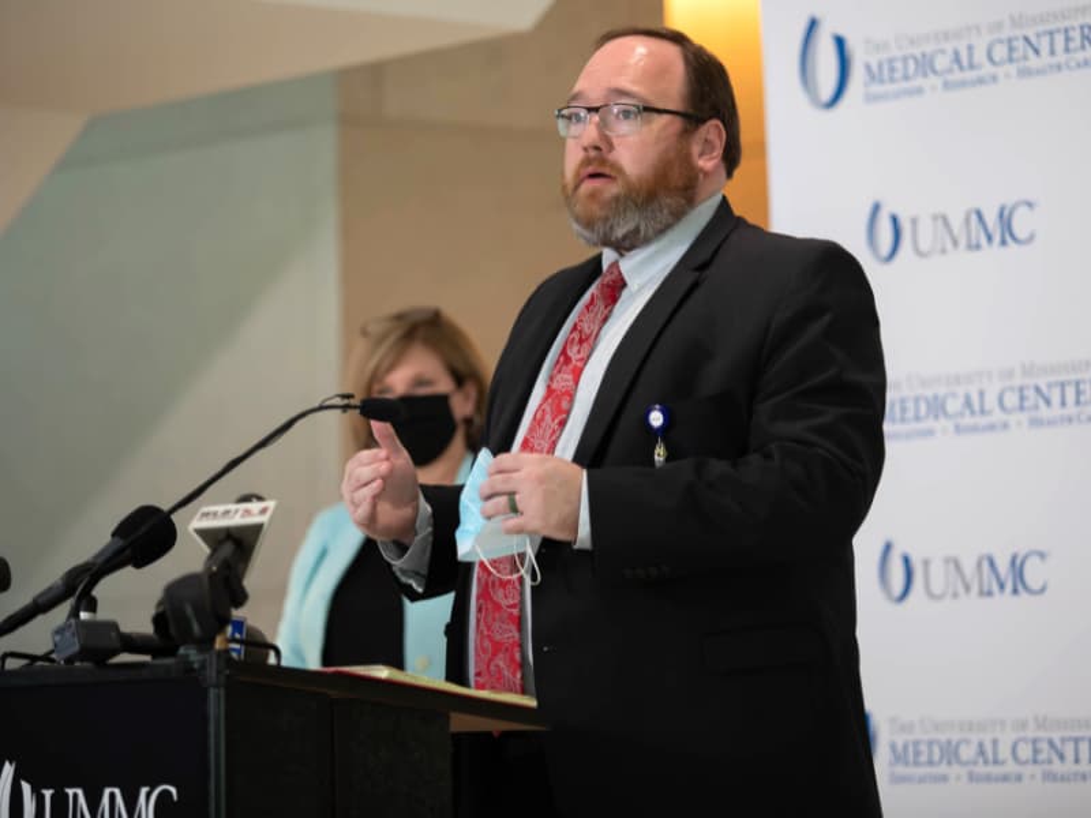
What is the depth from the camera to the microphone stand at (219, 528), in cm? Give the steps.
Opposite edges: (80, 663), (377, 398)
Actual span parallel to the image plane ≈ 37.0 cm
Span in pixels = √((377 - 80)² + (663 - 398)²) = 398 px
Focal length ≈ 5030 px
Depth = focal length × actual span / span in pixels = 5030 × 37.0 / 398 = 467.6 cm
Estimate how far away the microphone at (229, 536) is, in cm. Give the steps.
Opposite edges: (247, 495), (215, 567)
Actual span parallel to the image plane ≈ 7.5 cm
Span in pixels = √((247 - 215)² + (567 - 495)²) = 79 px
Depth = focal length × actual span / span in pixels = 5030 × 7.5 / 79 = 477.5 cm
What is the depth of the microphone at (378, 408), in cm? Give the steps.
Opposite edges: (358, 408), (403, 411)
Actual span parallel to the image plane ≈ 4.4 cm
Span in pixels = √((403 - 358)² + (411 - 408)²) = 45 px
Depth = focal length × actual span / span in pixels = 5030 × 4.4 / 45 = 491.8 cm
